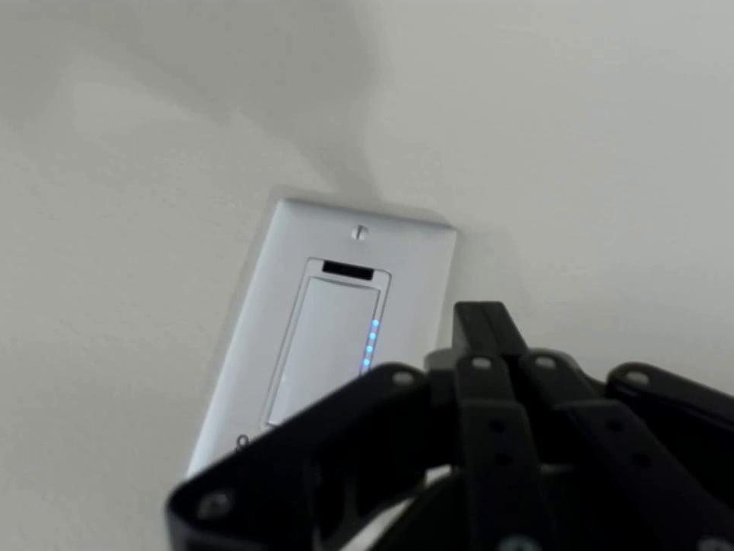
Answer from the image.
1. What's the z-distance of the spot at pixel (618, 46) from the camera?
26.2 centimetres
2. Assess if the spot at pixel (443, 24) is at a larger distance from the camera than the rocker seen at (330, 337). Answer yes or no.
Yes
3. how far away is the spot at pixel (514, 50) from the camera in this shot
26.5 centimetres
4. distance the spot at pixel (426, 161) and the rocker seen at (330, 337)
8.9 centimetres
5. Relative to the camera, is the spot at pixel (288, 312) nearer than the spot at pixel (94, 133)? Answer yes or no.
Yes
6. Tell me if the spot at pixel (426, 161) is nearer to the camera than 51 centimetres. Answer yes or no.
Yes
